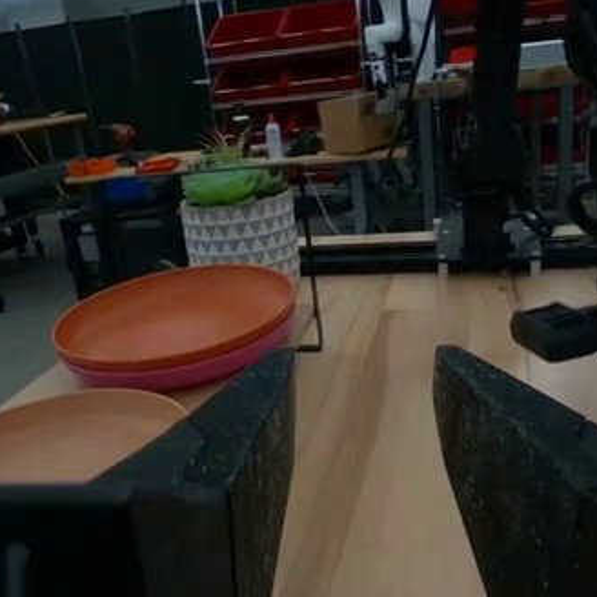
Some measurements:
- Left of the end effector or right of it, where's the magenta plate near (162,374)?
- Left
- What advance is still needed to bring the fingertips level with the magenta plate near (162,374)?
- 28.3 cm
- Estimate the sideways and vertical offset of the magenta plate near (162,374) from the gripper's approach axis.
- Left by 12.7 cm / down by 16.0 cm
